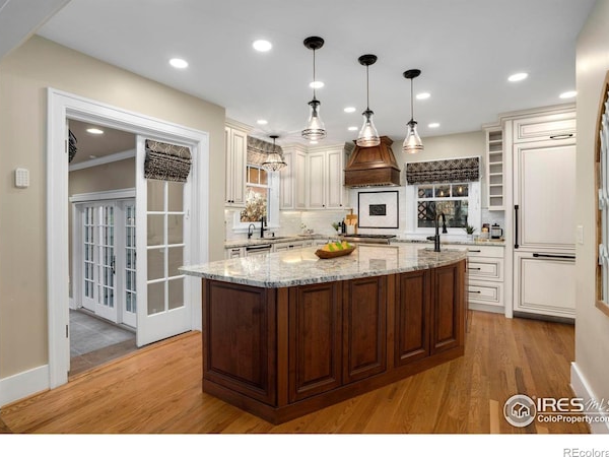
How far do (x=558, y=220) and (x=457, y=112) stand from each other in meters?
1.71

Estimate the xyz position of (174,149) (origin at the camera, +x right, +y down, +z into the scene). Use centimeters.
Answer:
(-132, -80, 350)

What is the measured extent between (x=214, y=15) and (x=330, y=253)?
6.19 feet

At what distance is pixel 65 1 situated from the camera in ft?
5.04

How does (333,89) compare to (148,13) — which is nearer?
(148,13)

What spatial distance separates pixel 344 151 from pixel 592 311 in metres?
4.20

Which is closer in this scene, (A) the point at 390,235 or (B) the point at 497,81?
(B) the point at 497,81

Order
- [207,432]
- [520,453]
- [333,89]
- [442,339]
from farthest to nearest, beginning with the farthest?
1. [333,89]
2. [442,339]
3. [207,432]
4. [520,453]

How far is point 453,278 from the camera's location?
298cm

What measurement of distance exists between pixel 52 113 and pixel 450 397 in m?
3.45

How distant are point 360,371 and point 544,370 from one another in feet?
5.33

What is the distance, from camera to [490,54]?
2.79 m

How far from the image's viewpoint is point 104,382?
8.58 feet

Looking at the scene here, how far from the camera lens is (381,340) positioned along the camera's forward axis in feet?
8.16

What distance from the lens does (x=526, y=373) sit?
109 inches

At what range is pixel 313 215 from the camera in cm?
649

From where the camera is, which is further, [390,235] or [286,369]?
[390,235]

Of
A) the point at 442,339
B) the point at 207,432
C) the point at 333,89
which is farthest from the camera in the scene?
the point at 333,89

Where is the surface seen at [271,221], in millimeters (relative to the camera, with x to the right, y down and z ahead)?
(-570, -114, 5971)

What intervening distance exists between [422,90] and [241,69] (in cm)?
185

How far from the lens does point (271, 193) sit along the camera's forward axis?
19.7 feet

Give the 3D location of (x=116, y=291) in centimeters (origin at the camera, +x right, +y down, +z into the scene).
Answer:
(-229, 77, 421)

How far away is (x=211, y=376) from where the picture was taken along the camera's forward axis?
240cm
